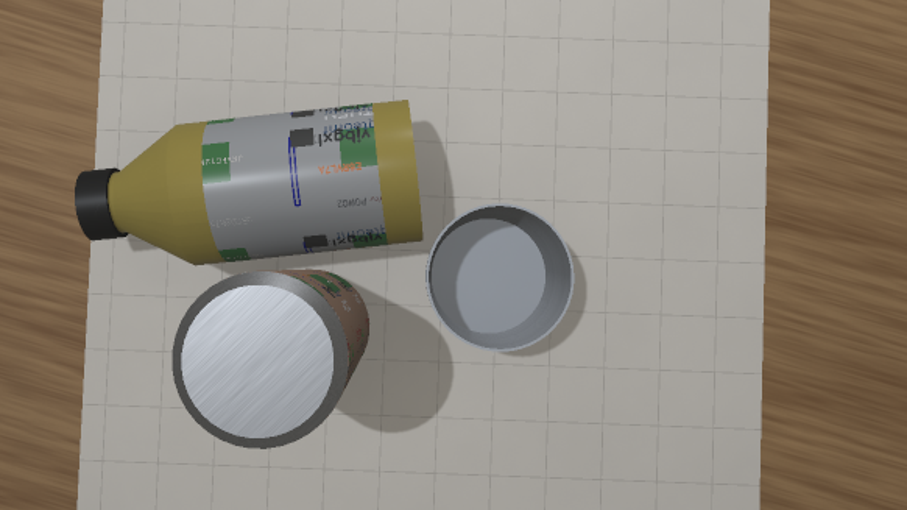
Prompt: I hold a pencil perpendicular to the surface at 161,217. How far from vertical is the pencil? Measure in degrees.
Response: 39

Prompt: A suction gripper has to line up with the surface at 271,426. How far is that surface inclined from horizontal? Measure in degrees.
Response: 1

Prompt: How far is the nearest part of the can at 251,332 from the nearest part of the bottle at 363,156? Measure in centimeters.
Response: 0.6

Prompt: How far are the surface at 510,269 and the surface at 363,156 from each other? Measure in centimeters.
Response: 9.7

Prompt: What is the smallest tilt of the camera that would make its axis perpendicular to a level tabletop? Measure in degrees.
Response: 3

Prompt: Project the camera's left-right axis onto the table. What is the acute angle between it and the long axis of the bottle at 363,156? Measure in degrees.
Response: 6

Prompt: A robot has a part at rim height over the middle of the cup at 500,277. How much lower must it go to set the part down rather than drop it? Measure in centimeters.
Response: 4.7

